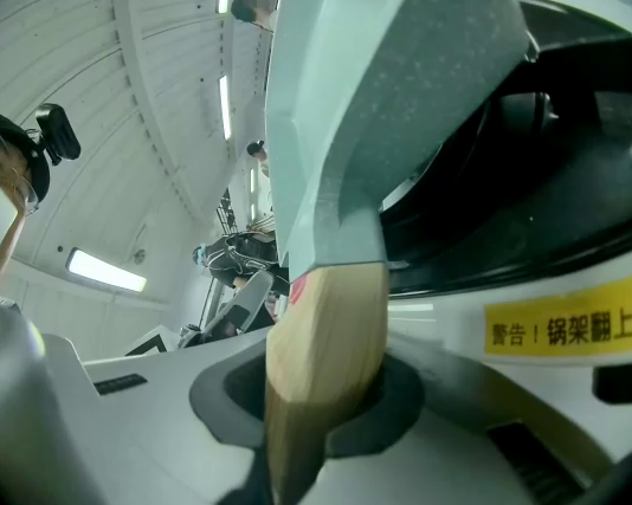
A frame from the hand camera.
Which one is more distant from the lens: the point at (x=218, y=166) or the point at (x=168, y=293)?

The point at (x=218, y=166) is farther.

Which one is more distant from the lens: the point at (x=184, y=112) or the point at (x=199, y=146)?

The point at (x=199, y=146) is farther.

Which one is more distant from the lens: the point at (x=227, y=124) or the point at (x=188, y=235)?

The point at (x=188, y=235) is farther.

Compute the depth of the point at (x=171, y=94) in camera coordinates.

1.48m from the camera.

